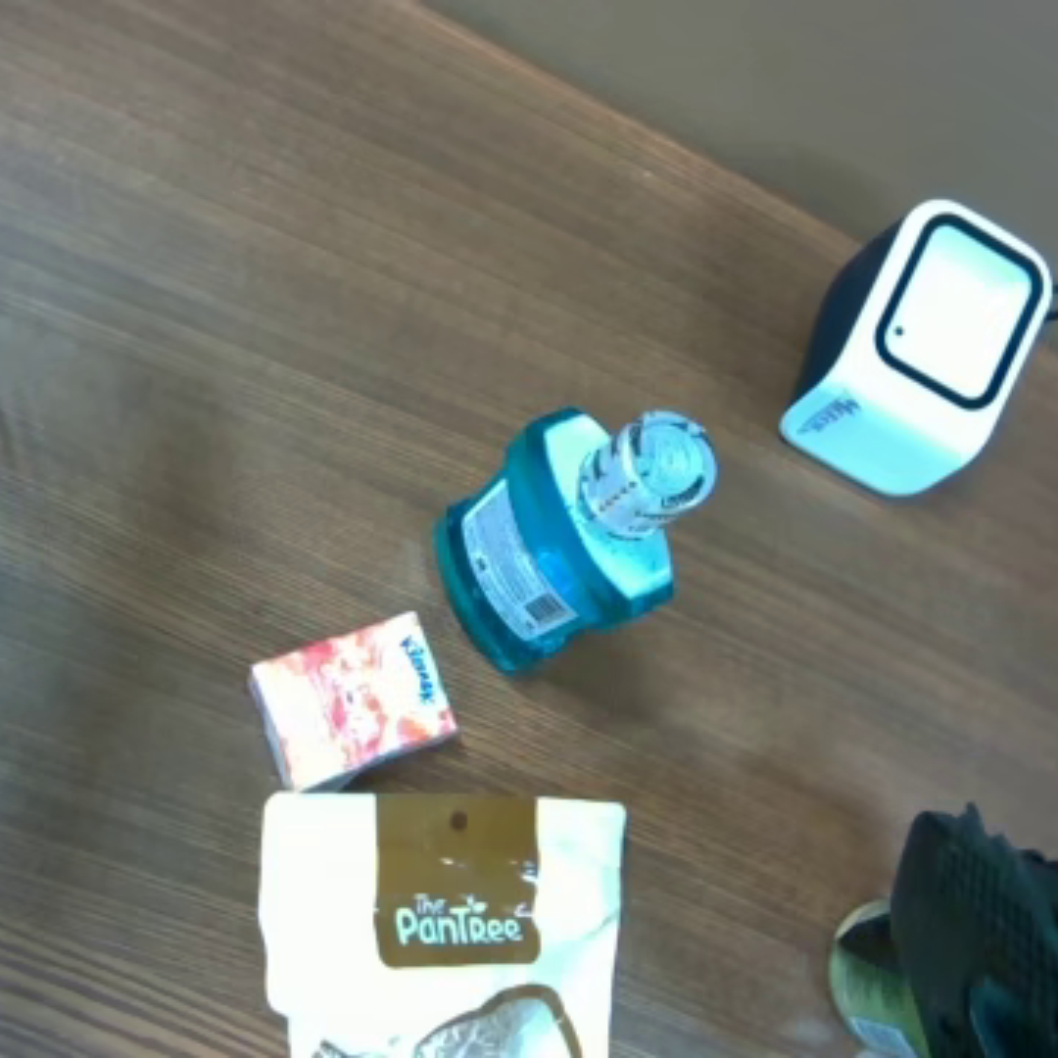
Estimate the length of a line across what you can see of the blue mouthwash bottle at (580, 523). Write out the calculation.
Real size ≈ 7.3 cm
Edges: (535, 424), (625, 622)
Size in the image = sqrt((625 - 535)^2 + (622 - 424)^2) = 217 px
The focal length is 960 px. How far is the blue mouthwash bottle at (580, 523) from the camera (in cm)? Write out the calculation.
Distance = focal length * real size / size in the image = 960 * 7.3 / 217 = 32.3 cm
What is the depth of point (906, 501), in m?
0.52
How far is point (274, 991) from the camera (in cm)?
35.5
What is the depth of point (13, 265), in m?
0.43
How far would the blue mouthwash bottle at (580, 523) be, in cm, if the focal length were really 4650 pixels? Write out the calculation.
Distance = focal length * real size / size in the image = 4650 * 7.3 / 217 = 156.4 cm
